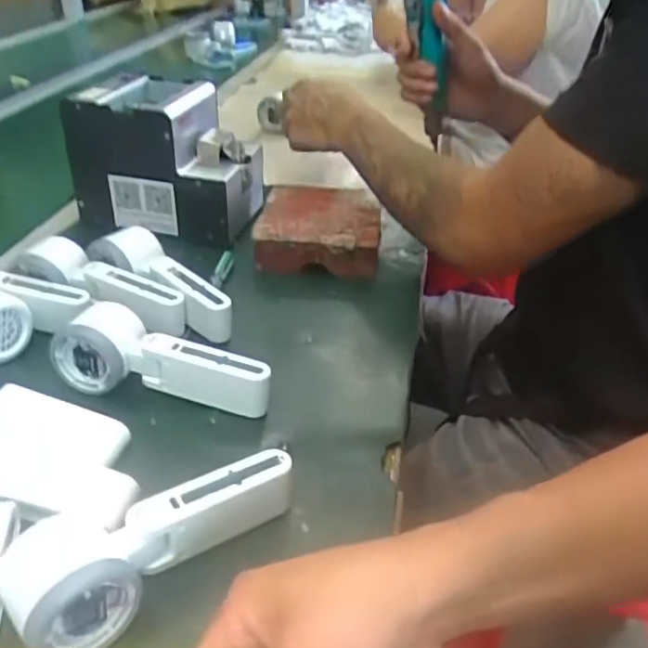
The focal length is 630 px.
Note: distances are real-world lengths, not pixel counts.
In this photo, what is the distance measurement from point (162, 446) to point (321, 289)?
244 millimetres

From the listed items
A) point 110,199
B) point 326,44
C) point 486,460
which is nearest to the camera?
point 486,460

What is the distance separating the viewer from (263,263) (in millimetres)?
650

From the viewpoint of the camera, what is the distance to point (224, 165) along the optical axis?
2.303 feet

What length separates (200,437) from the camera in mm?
472

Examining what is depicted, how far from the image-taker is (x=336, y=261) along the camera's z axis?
0.647m

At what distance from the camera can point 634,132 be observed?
20.18 inches

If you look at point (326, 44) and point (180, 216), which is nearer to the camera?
point (180, 216)

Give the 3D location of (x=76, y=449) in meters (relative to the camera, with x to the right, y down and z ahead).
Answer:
(-0.165, 0.084, 0.420)

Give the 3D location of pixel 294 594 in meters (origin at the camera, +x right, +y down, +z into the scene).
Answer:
(-0.012, 0.116, 0.270)

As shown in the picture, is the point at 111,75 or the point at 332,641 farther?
the point at 111,75

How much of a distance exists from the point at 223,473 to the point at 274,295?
0.272 metres

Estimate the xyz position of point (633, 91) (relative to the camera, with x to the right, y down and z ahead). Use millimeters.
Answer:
(245, -184, 500)

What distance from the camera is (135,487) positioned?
400 mm

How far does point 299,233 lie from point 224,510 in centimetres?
35.3

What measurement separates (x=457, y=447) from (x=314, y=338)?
20.7cm

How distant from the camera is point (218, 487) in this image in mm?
370

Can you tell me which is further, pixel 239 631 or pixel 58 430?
pixel 58 430

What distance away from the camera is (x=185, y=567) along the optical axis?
36.8 cm

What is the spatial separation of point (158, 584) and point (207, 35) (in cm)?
153.1

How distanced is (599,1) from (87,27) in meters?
1.376

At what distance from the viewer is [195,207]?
0.693 meters

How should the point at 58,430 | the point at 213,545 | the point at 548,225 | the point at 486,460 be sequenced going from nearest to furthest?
the point at 213,545
the point at 58,430
the point at 548,225
the point at 486,460
